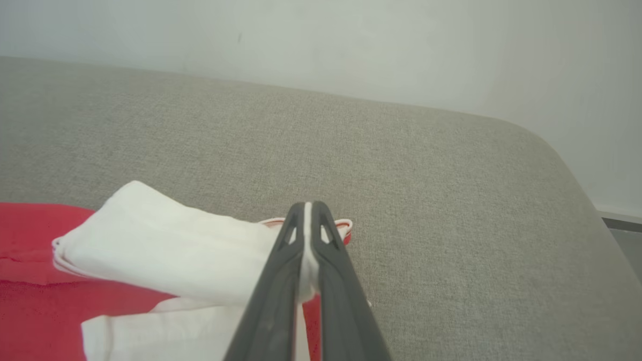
Determine the distance from the white cloth located at x=168, y=247 to pixel x=60, y=117. Tell me briefly.
About 262 mm.
Find the distance between the white cloth located at x=168, y=247 and the camera. Answer in a sentence.
It's about 121 mm away.
distance camera pixel x=60, y=117
Tell me briefly.
Around 265 mm.
